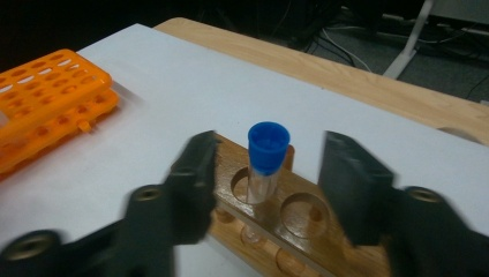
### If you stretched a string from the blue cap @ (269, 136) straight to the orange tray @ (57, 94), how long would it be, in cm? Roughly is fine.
about 27 cm

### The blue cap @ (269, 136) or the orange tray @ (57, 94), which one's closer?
the blue cap

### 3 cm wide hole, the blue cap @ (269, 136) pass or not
yes

